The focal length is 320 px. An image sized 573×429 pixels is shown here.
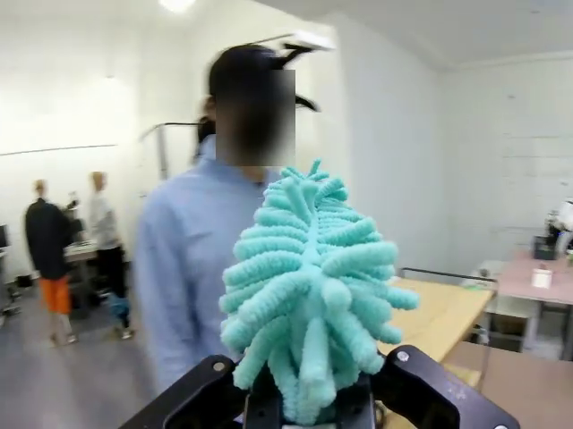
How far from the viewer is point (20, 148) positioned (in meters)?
4.549

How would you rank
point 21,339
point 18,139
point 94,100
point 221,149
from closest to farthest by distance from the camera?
point 221,149 < point 21,339 < point 18,139 < point 94,100

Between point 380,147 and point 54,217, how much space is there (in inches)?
126.84

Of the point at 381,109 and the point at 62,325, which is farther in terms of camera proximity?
the point at 62,325

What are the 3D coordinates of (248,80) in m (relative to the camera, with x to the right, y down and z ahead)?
(-0.072, -0.259, 0.567)

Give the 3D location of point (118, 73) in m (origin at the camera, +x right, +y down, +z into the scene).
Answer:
(-3.539, -3.072, 5.719)

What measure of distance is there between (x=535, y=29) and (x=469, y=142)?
146.0 centimetres

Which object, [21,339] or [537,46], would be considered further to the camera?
[21,339]

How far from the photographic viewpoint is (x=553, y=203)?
2.435 metres

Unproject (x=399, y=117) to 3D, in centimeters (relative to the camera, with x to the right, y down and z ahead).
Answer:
(93.1, -84.3, 248.5)

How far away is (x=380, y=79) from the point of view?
2.279 metres

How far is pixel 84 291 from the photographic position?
3.975m

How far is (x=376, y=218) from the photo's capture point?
229.9 centimetres

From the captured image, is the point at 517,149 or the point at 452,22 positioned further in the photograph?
the point at 517,149

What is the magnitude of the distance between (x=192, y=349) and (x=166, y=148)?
142.93 inches

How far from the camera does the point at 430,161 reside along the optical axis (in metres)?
2.905

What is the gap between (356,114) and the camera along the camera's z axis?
6.833 ft

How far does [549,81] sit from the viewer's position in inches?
87.51

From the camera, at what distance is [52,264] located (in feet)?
9.240

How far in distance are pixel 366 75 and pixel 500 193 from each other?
1.940 meters

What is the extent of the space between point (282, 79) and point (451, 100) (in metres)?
3.224

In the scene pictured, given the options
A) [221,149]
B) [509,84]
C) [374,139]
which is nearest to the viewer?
[221,149]

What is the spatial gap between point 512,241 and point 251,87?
334.5 centimetres
